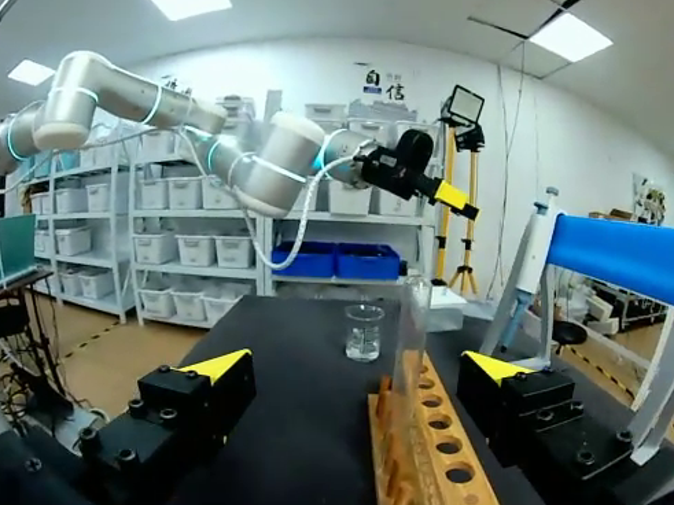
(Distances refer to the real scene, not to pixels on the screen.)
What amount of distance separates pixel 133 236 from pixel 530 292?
246.1 centimetres

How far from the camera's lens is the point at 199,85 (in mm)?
2220

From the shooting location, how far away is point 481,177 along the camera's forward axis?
2.319m

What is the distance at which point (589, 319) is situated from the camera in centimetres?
195.5

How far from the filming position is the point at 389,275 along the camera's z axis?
73.90 inches

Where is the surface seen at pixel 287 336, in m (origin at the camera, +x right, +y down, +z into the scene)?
(-0.099, 0.165, 0.549)

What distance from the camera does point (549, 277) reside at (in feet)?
1.176

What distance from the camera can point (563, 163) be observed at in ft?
7.467

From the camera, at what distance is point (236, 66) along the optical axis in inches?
86.33

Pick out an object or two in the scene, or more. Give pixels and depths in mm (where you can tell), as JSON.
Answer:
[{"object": "test tube", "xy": [411, 346], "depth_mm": 188}, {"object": "rack", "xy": [424, 460]}]

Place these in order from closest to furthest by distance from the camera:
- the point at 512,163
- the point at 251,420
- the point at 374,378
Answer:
1. the point at 251,420
2. the point at 374,378
3. the point at 512,163

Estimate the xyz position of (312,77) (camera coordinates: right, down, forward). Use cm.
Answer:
(-24.3, -153.7, 221.5)

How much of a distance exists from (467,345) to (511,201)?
240.8cm

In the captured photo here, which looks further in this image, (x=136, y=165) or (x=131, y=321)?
(x=131, y=321)

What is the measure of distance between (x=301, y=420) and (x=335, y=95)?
248.0cm

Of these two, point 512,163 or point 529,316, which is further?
point 512,163

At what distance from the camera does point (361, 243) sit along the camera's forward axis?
2437 mm

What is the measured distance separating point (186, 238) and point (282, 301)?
1.529 metres
